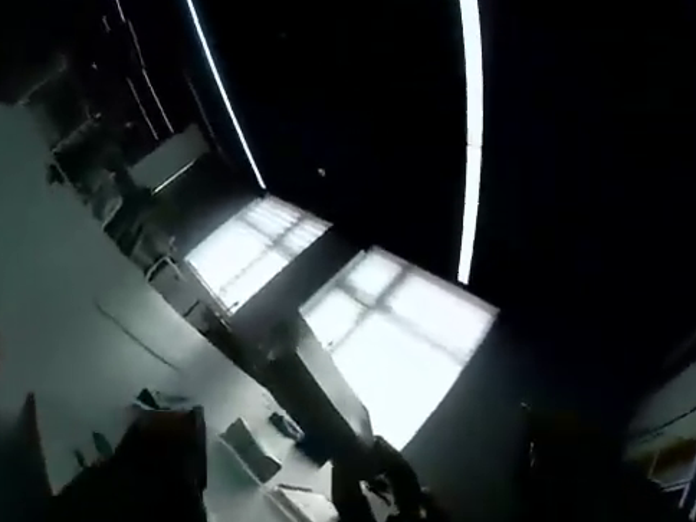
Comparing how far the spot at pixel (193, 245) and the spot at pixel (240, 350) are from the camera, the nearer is the spot at pixel (240, 350).
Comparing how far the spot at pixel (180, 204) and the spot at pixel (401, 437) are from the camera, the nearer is the spot at pixel (401, 437).
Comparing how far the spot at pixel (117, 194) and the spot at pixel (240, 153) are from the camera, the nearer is the spot at pixel (117, 194).
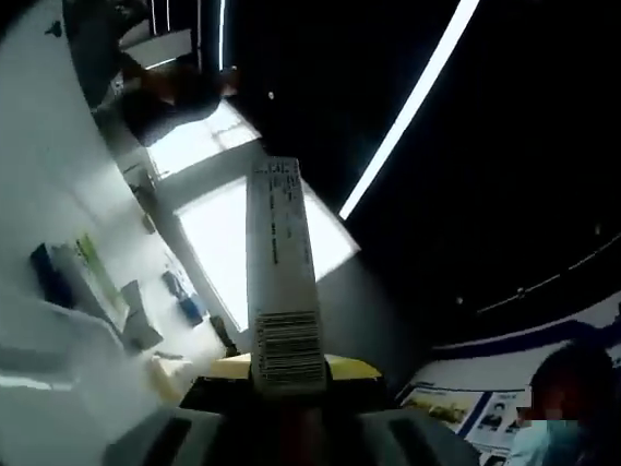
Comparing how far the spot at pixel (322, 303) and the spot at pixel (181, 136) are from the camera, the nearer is the spot at pixel (322, 303).
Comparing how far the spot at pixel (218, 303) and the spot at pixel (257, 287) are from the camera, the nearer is the spot at pixel (257, 287).
